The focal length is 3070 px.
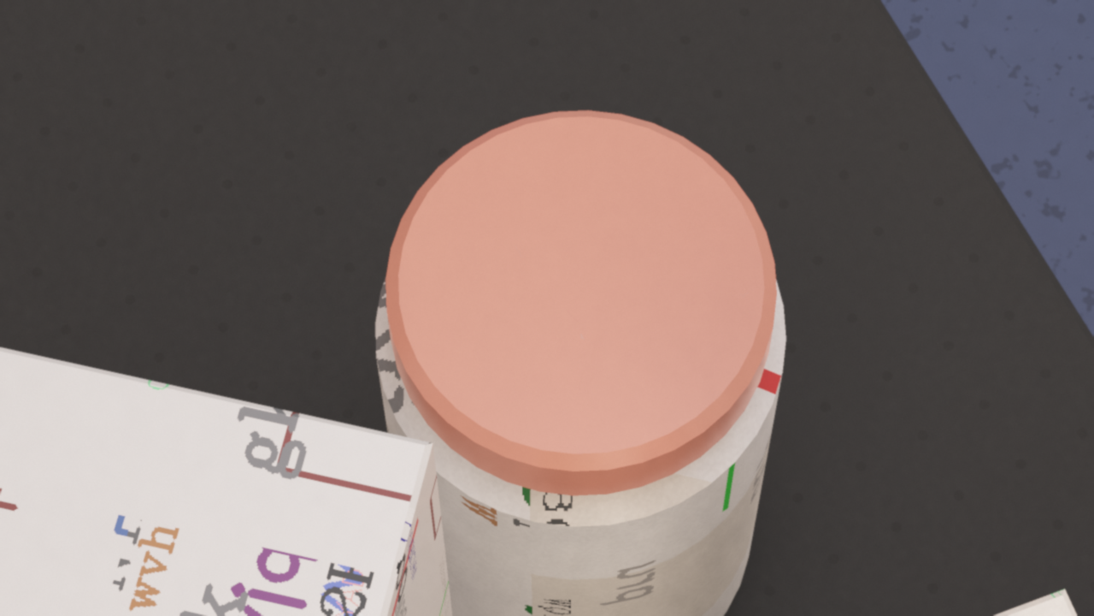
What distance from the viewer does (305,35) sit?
0.61m

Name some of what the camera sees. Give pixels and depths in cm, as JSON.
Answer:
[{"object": "jar", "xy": [585, 367], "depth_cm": 45.7}]

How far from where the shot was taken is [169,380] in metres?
0.58

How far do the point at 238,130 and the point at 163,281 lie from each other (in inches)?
1.37

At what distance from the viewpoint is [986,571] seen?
22.43 inches

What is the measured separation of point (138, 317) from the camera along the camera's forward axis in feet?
1.94

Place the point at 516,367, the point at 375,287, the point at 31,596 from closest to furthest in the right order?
the point at 31,596, the point at 516,367, the point at 375,287

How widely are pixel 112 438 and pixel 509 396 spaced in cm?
7.4

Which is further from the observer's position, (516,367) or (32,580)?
(516,367)

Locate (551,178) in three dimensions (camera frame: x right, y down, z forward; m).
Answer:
(0.001, -0.020, 0.469)

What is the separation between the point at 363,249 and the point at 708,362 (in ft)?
0.50

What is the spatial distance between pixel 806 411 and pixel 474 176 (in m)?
0.13

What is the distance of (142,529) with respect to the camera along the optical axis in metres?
0.40

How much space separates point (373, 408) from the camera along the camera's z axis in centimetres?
58.3

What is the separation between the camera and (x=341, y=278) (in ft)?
1.95

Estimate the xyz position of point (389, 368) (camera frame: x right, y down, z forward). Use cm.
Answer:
(-2.4, 0.9, 47.7)

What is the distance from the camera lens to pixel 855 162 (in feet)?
1.98

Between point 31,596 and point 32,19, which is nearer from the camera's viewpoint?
point 31,596
